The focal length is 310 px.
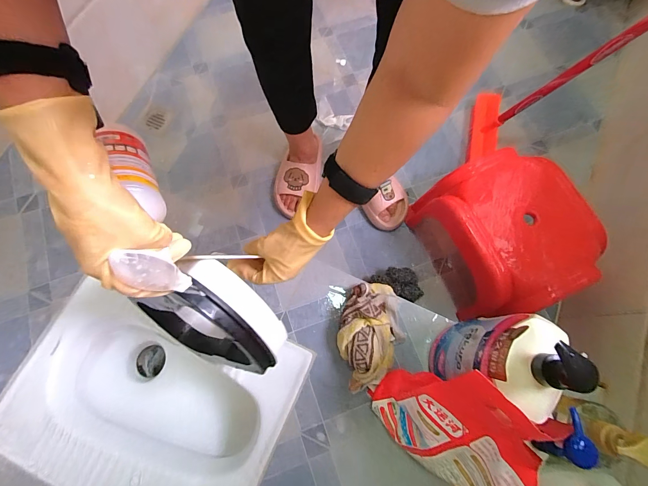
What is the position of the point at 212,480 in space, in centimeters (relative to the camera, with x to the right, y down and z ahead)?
(-19.8, 42.1, 55.1)

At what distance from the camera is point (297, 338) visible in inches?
23.80

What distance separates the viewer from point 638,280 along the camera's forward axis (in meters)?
0.61

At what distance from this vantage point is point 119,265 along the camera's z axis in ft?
0.89

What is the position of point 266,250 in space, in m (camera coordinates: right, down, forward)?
(-0.074, 0.009, 0.403)

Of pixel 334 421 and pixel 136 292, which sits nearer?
pixel 136 292

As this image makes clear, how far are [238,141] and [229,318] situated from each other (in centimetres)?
69.7

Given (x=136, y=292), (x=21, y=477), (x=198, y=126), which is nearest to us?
(x=136, y=292)

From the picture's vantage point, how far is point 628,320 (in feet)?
1.93

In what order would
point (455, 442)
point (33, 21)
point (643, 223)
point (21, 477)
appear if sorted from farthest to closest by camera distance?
point (643, 223), point (21, 477), point (455, 442), point (33, 21)

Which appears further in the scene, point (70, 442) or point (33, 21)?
point (70, 442)

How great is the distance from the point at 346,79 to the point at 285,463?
3.330ft

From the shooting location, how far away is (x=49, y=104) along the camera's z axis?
0.735 ft

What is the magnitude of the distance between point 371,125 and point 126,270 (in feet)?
0.85

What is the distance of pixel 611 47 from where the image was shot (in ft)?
1.99

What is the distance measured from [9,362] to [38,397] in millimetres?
91

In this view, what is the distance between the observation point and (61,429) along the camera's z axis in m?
0.57

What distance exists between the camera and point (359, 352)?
54.0cm

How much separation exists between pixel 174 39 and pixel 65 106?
1.04 meters

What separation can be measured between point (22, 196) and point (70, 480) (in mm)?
580

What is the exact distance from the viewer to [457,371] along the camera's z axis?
1.546ft

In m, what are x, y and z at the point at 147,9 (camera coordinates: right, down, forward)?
(-0.506, -0.672, 0.893)
